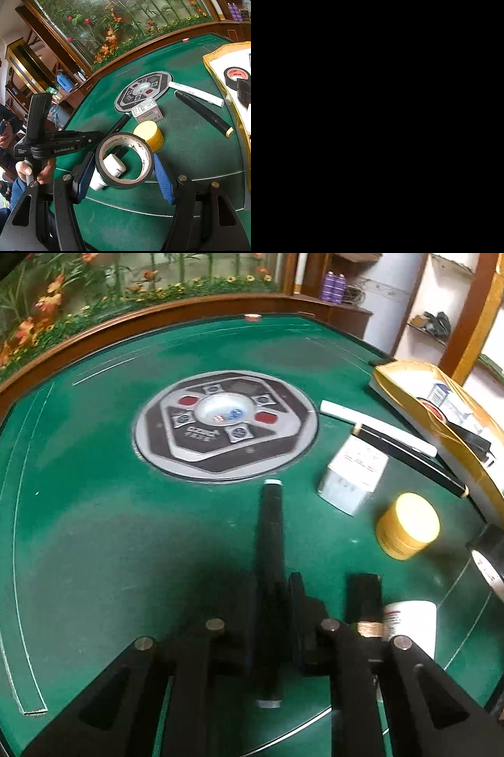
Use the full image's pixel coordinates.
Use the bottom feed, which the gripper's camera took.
**Question:** Depth reading at the round control panel near [226, 423]?
**Answer:** 22.0 centimetres

**Question:** how far the round control panel near [226, 423] from the green table near [100, 544]
**Answer:** 15.4 centimetres

**Question:** What's the depth to the green table near [100, 544]?
**Answer:** 15.1 centimetres

**Question:** How far away from the viewer does the black pen near [271, 524] sit?
**Answer:** 15.6 centimetres

**Question:** Tell me the distance from the viewpoint to the surface at [200, 504].
**Answer:** 17.2 centimetres

**Question:** Can you tell how far the surface at [434, 494] is from the camera?
**Answer:** 18.7 centimetres

**Question:** Let me know the depth of the surface at [184, 381].
**Answer:** 27.0 centimetres

**Question:** From the camera, how far is the surface at [215, 569]?
**Answer:** 14.6 centimetres

